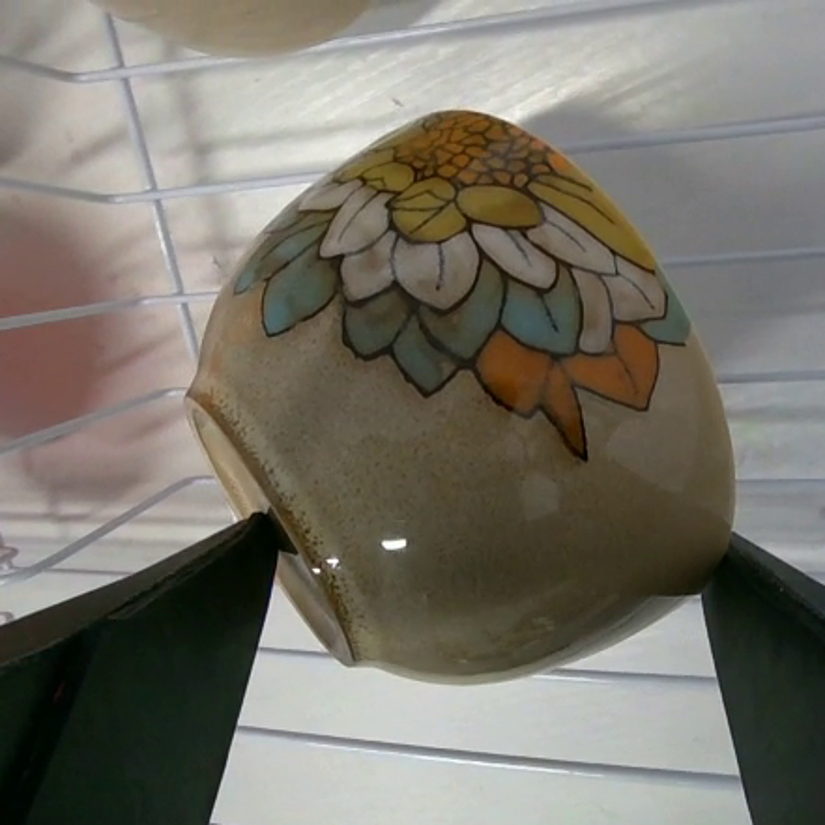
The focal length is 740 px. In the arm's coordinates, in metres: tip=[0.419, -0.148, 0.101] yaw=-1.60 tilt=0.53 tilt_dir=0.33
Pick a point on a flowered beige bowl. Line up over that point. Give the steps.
Flowered beige bowl: at (483, 504)
Where the gripper would land: (488, 540)
Gap right in the image ≈ 0.008 m
Gap up in the image ≈ 0.027 m
Image right, in the arm's axes = (cos(yaw), sin(yaw)) = (cos(-1.60), sin(-1.60)) = (-0.029, -1.000)
Image up, in the arm's axes = (-sin(yaw), cos(yaw)) = (1.000, -0.029)
Move = gap right × image right + gap up × image up = 0.008 × (-0.029, -1.000) + 0.027 × (1.000, -0.029) = (0.027, -0.009) m
Target = tip + move = (0.419, -0.148) + (0.027, -0.009) = (0.446, -0.157) m
Length of the move = √(0.027² + (-0.009)²) = 0.028 m
Lined up before the move (within 0.02 m)? 0.028 ≥ 0.02, so no
